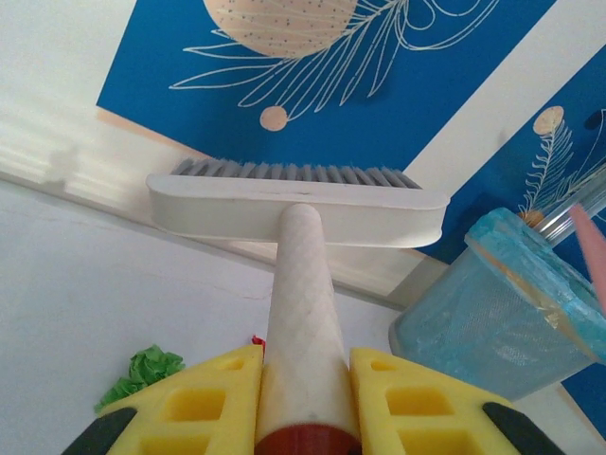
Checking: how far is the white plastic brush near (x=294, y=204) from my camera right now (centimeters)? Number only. 17.7
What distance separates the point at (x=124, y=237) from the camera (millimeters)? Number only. 478
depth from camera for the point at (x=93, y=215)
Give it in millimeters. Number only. 473
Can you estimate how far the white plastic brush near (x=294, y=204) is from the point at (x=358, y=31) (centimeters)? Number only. 34.6
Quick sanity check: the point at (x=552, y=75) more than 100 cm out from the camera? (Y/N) N.
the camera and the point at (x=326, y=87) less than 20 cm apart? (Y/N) N.
